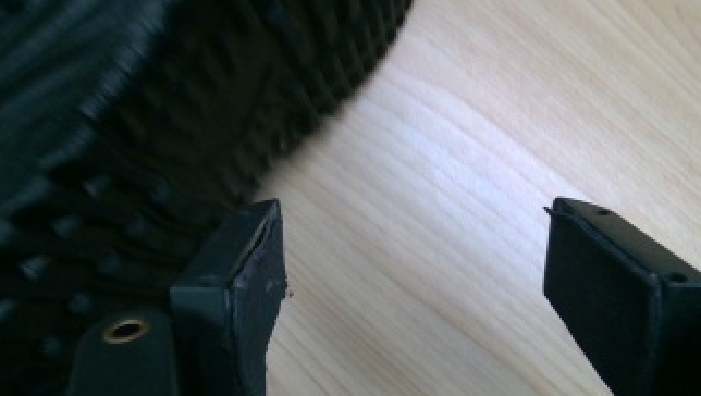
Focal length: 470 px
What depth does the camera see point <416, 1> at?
Somewhere near 20.1 centimeters.
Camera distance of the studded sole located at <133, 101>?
Close to 9.9 centimeters.
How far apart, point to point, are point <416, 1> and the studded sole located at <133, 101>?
Estimated: 14.0 centimeters.
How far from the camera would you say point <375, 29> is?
About 17.1 centimeters.
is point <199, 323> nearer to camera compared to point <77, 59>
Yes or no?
yes
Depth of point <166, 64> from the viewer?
Around 10.3 centimeters.
